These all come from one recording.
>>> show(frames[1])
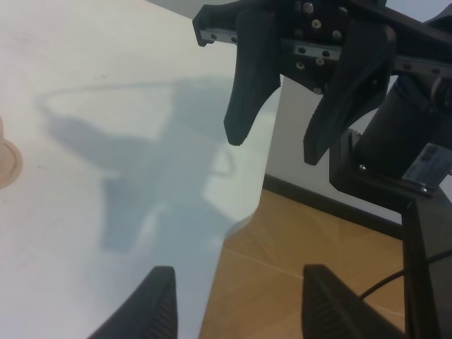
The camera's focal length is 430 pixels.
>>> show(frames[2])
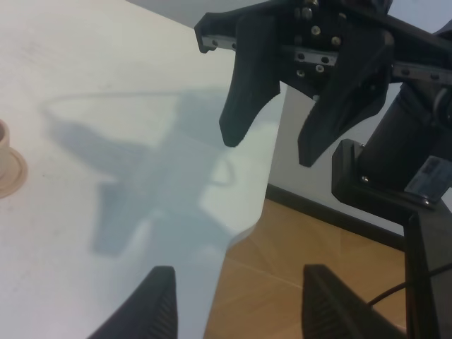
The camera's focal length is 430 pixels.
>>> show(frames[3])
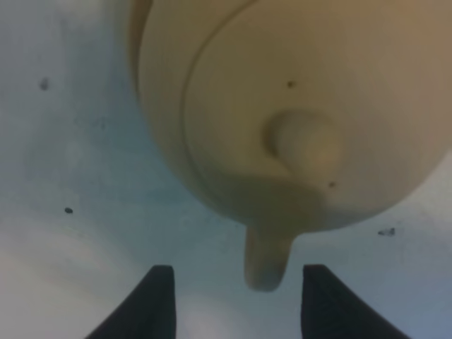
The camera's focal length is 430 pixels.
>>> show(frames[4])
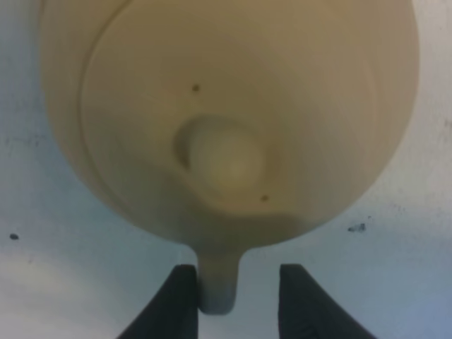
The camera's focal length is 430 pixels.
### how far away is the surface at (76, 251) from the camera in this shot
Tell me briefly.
8.4 inches.

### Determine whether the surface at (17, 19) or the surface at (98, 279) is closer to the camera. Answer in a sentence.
That would be the surface at (17, 19).

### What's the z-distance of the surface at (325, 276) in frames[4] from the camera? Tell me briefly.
Around 8.7 inches.

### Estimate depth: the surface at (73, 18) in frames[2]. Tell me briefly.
About 24.2 inches.

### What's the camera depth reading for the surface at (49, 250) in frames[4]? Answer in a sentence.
I'd estimate 8.4 inches.

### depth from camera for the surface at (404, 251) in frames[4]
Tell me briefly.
Estimated at 8.3 inches.

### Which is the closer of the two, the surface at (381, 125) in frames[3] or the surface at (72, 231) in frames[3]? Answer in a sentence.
It's the surface at (381, 125) in frames[3].

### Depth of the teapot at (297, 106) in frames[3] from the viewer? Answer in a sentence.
It's about 4.1 inches away.

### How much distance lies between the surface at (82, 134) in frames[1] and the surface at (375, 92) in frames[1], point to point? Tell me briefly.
About 12.2 inches.

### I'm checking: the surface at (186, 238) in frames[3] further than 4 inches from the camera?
yes

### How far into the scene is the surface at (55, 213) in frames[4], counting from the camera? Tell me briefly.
About 7.9 inches.

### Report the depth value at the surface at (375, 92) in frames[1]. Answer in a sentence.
It's 9.1 inches away.

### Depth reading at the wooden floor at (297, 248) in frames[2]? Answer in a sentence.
I'd say 59.2 inches.

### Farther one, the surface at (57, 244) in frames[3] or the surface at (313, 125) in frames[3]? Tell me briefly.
The surface at (57, 244) in frames[3], I'd say.

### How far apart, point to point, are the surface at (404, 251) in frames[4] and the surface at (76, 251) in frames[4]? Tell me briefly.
~6.3 inches

